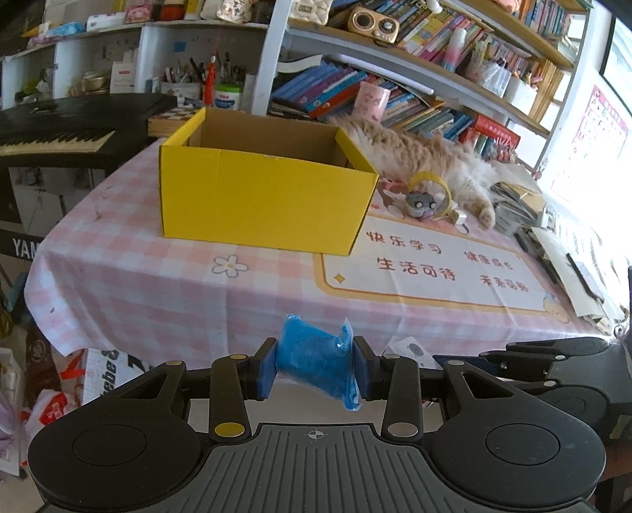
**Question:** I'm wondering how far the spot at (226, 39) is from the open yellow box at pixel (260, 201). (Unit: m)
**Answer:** Approx. 0.880m.

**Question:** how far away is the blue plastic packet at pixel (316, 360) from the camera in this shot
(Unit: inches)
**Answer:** Approx. 5.2in.

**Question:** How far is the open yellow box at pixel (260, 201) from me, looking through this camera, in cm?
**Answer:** Approx. 31.0cm.

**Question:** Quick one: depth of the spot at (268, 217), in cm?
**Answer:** Approx. 32.6cm.

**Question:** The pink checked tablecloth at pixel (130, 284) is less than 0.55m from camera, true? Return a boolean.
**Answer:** True

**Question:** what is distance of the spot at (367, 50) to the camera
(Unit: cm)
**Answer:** Approx. 68.0cm.

